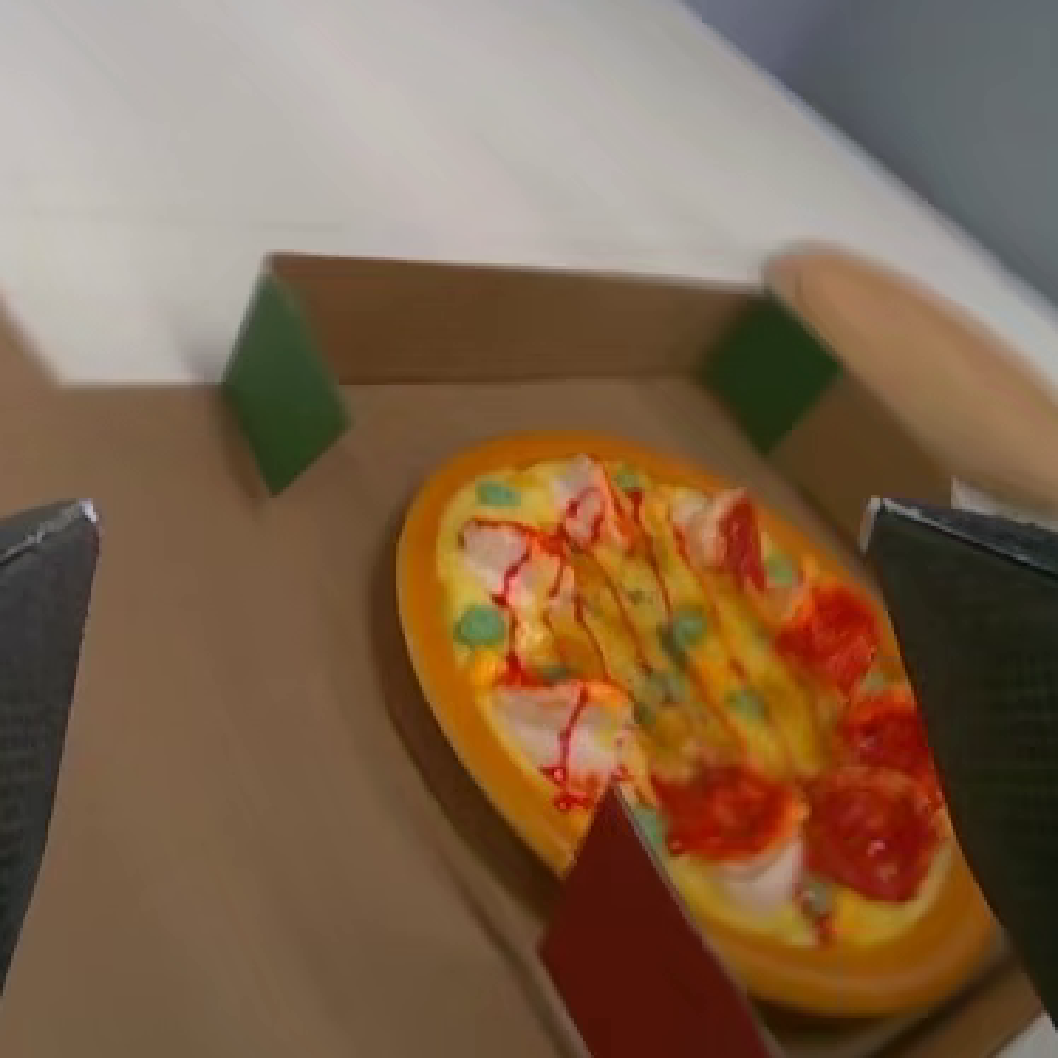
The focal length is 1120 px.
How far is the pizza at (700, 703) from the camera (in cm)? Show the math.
True span ~ 14.4 cm
Edge pixels: (454, 493), (930, 898)
Apparent span = sqrt((930 - 454)**2 + (898 - 493)**2) = 625 px
Depth = focal length * true span / apparent span = 1120 * 14.4 / 625 = 25.8 cm
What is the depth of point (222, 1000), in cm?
18.6
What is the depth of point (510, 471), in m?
0.31
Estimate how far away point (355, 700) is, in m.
0.25
